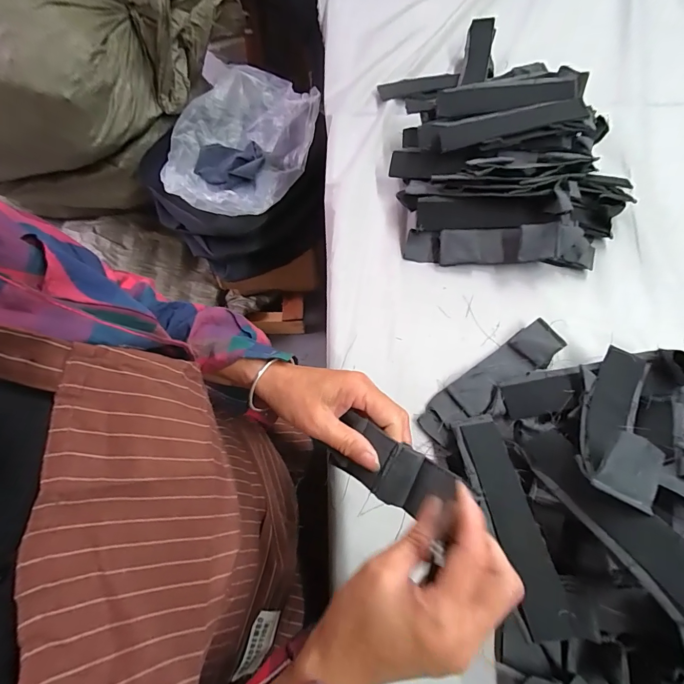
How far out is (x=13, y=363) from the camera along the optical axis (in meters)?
0.172

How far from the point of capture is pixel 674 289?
0.500 meters

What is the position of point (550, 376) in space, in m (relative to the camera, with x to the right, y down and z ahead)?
(0.233, 0.039, 0.426)

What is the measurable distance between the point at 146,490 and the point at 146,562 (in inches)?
1.48

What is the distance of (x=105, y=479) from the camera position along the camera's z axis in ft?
0.631

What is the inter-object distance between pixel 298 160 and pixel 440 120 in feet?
1.610

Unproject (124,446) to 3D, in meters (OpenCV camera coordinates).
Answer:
(-0.117, 0.056, 0.205)

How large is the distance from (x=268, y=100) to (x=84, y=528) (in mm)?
1072

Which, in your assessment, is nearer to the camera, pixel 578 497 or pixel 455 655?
pixel 455 655

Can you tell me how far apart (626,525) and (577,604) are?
2.94 inches

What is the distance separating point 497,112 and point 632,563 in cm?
52.2

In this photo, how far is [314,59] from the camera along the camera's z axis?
1338 millimetres

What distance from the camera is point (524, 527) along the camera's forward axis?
345 mm

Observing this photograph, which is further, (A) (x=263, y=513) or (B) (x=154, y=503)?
(A) (x=263, y=513)

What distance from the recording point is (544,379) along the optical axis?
0.426 metres

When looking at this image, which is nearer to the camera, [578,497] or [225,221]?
[578,497]

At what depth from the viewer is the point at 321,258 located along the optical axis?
116.5 centimetres

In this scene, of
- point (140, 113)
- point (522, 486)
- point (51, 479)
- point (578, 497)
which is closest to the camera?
point (51, 479)

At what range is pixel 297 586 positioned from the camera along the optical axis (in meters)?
0.433

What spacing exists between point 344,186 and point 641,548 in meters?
0.545

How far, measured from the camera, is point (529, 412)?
1.376 ft

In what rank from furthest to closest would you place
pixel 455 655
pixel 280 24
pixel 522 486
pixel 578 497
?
pixel 280 24, pixel 522 486, pixel 578 497, pixel 455 655

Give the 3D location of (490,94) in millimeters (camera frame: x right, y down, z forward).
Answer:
(203, -339, 521)
